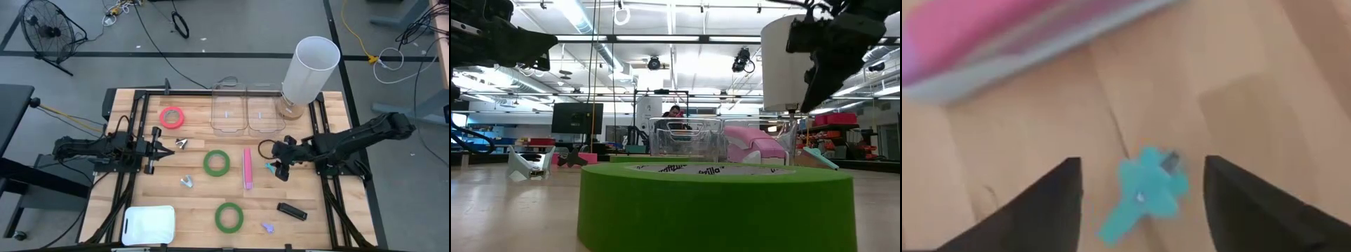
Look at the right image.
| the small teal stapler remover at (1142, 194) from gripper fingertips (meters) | 0.095 |
